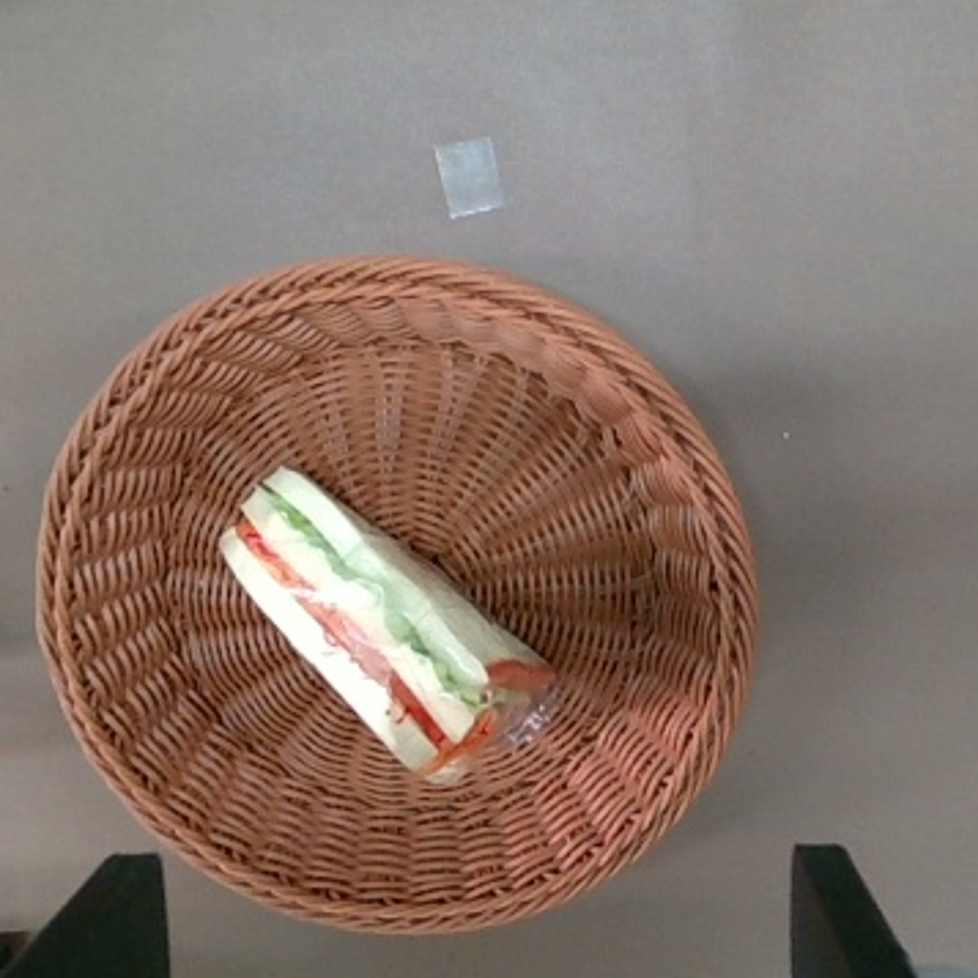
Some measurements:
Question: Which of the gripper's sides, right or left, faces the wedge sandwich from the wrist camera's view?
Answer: left

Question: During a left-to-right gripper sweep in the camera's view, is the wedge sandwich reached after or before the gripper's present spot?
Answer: before

